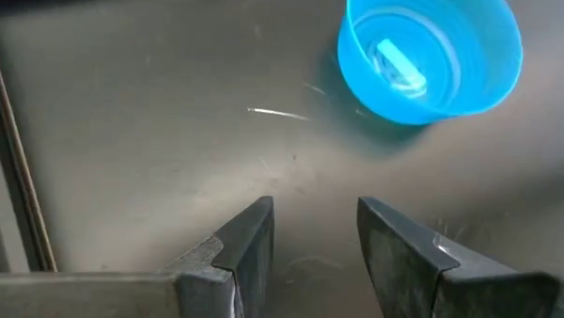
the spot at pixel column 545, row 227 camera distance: 22 centimetres.
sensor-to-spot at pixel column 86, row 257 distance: 16 centimetres.
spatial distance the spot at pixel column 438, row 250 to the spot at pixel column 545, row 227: 22 centimetres.
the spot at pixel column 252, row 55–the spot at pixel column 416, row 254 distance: 18 centimetres.
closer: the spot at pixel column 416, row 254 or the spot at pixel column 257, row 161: The spot at pixel column 416, row 254.
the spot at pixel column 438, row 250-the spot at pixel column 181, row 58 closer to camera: The spot at pixel column 438, row 250.
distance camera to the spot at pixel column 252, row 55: 21 centimetres.
